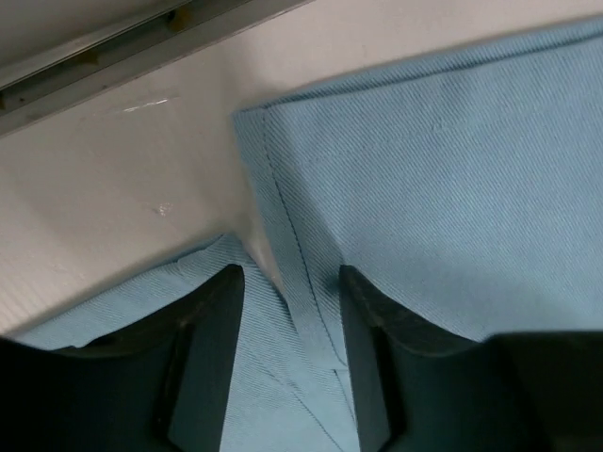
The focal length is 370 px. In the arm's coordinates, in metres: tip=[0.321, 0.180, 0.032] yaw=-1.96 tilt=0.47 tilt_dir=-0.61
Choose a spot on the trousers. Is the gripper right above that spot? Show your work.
Trousers: pixel (453, 188)
Going straight down, the gripper lands at: (287, 258)
Offset right in the image ≈ 0.071 m
Offset up in the image ≈ 0.028 m
Image right, in the arm's axes = (cos(yaw), sin(yaw)) = (cos(-1.96), sin(-1.96)) = (-0.379, -0.925)
Image up, in the arm's axes = (-sin(yaw), cos(yaw)) = (0.925, -0.379)
Move = offset right · image right + offset up · image up = 0.071 · (-0.379, -0.925) + 0.028 · (0.925, -0.379) = (-0.001, -0.076) m
New position = tip + move = (0.321, 0.180) + (-0.001, -0.076) = (0.320, 0.104) m
Distance to move = √((-0.001)² + (-0.076)²) = 0.076 m
Lined up (within 0.02 m)? 0.076 ≥ 0.02, so no
